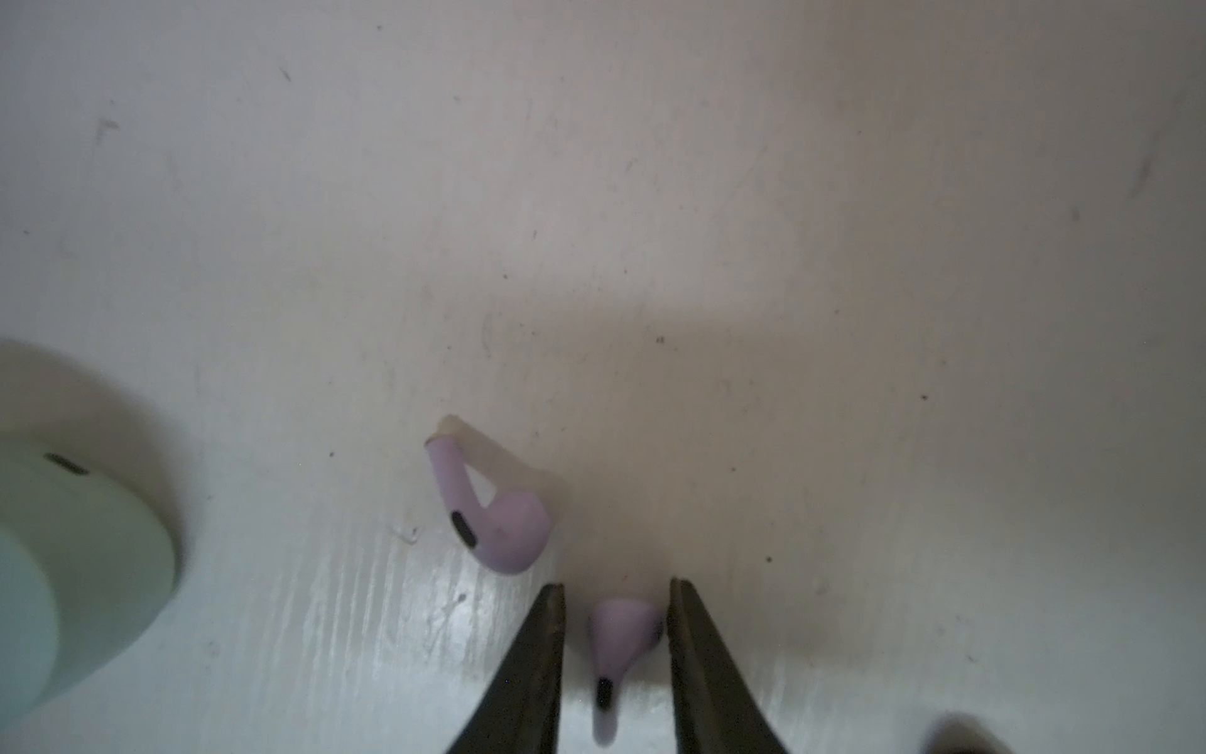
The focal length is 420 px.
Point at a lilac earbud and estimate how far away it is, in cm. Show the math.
Position in the image: (504, 532)
Opposite edges: (436, 479), (542, 551)
Apparent size = √((542 - 436)² + (551 - 479)²) = 128 px
Physical size ≈ 2.7 cm
Distance = focal length · physical size / apparent size = 420 · 2.7 / 128 = 8.9 cm
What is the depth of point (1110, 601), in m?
0.099
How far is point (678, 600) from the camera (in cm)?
8.5
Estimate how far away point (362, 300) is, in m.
0.092
